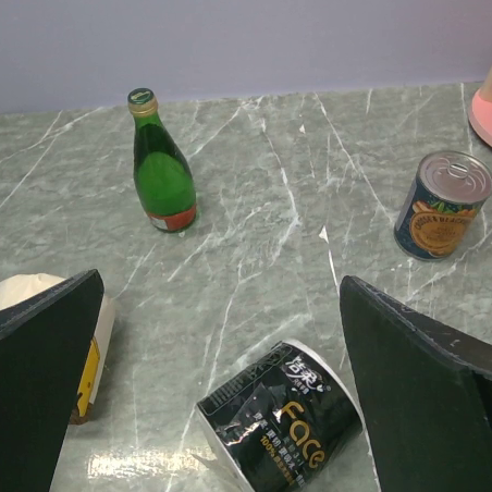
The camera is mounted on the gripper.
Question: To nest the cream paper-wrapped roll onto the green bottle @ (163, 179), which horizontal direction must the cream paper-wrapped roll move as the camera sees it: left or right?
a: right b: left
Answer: a

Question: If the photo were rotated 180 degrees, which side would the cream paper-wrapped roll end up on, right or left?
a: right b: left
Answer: a

